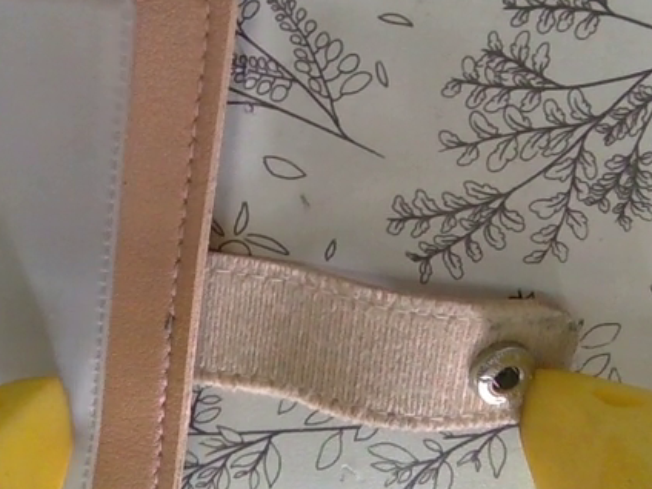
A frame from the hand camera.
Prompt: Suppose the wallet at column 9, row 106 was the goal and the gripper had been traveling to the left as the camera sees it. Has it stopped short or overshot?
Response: Stopped short.

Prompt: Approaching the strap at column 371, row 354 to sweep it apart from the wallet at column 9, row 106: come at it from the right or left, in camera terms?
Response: Left.

